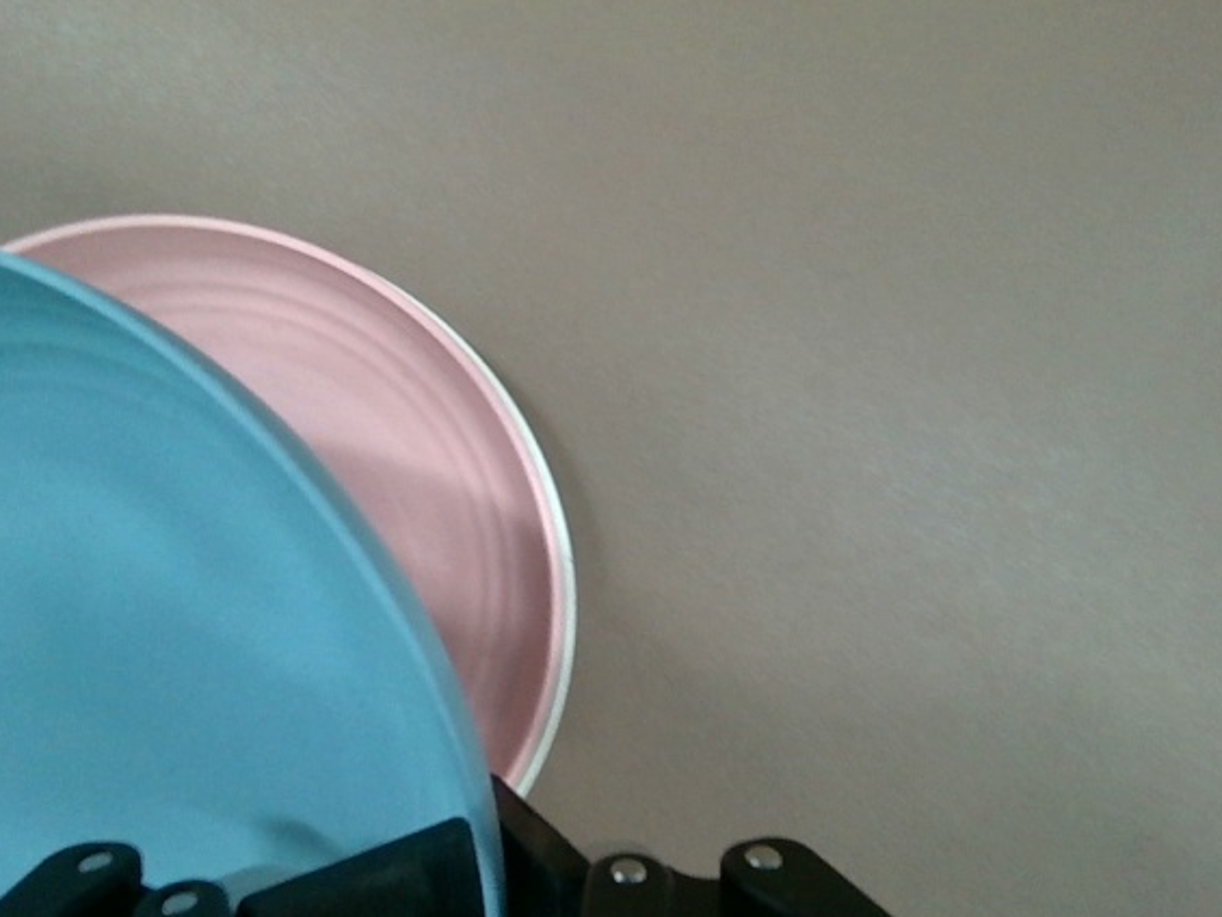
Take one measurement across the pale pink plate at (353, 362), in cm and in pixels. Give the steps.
Real size ≈ 15.5 cm
Edges: (162, 216), (572, 656)
Apparent size = √((572 - 162)² + (656 - 216)²) = 601 px
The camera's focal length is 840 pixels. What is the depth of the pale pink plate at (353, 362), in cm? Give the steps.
Depth = focal length × real size / apparent size = 840 × 15.5 / 601 = 21.7 cm
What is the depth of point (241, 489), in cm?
13.8
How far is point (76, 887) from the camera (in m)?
0.101
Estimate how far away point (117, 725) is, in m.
0.158
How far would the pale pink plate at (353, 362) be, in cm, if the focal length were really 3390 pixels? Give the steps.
Depth = focal length × real size / apparent size = 3390 × 15.5 / 601 = 87.4 cm
